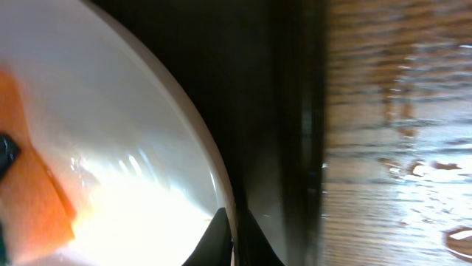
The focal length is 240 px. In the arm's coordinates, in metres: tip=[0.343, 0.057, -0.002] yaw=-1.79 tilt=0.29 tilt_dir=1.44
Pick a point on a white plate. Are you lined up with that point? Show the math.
White plate: at (110, 96)
Going straight down, the gripper lands at: (237, 208)
Offset right in the image ~ -0.056 m
Offset up in the image ~ 0.043 m
Image right, in the arm's axes = (cos(yaw), sin(yaw)) = (cos(-1.79), sin(-1.79)) = (-0.217, -0.976)
Image up, in the arm's axes = (-sin(yaw), cos(yaw)) = (0.976, -0.217)
Move = offset right * image right + offset up * image up = -0.056 * (-0.217, -0.976) + 0.043 * (0.976, -0.217) = (0.054, 0.045) m
Target = tip + move = (0.343, 0.057) + (0.054, 0.045) = (0.397, 0.102) m
Distance to move = sqrt(0.054**2 + 0.045**2) = 0.070 m
Lined up (within 0.02 m)? 0.070 >= 0.02, so no
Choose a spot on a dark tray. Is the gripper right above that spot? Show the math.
Dark tray: at (257, 88)
Going straight down, the gripper lands at: (237, 208)
Offset right in the image ~ 0.006 m
Offset up in the image ~ 0.052 m
Image right, in the arm's axes = (cos(yaw), sin(yaw)) = (cos(-1.79), sin(-1.79)) = (-0.217, -0.976)
Image up, in the arm's axes = (-sin(yaw), cos(yaw)) = (0.976, -0.217)
Move = offset right * image right + offset up * image up = 0.006 * (-0.217, -0.976) + 0.052 * (0.976, -0.217) = (0.049, -0.017) m
Target = tip + move = (0.343, 0.057) + (0.049, -0.017) = (0.392, 0.040) m
Distance to move = sqrt(0.049**2 + (-0.017)**2) = 0.052 m
Lined up (within 0.02 m)? 0.052 >= 0.02, so no
